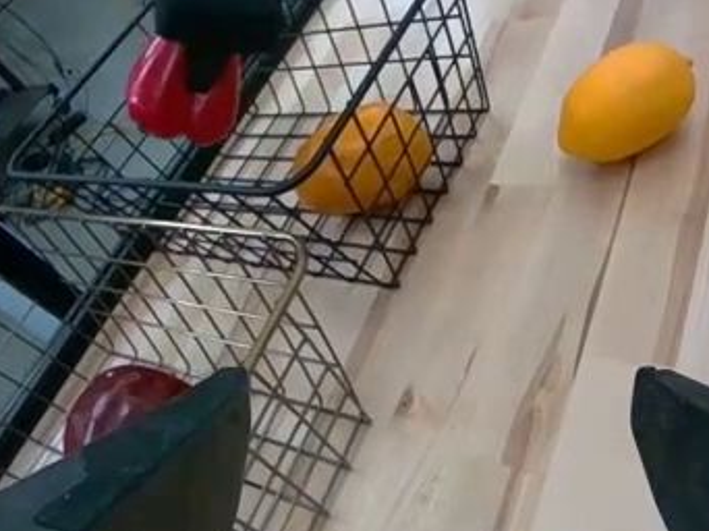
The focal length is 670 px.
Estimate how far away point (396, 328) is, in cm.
38.8
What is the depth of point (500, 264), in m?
0.385
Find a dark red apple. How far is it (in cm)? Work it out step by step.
Location: (131, 388)
Opposite edges: (66, 425), (165, 372)
Apparent size = √((165 - 66)² + (425 - 372)²) = 112 px
True size ≈ 5.5 cm
Distance from the camera = focal length × true size / apparent size = 670 × 5.5 / 112 = 32.9 cm
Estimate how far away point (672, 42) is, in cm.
43.5
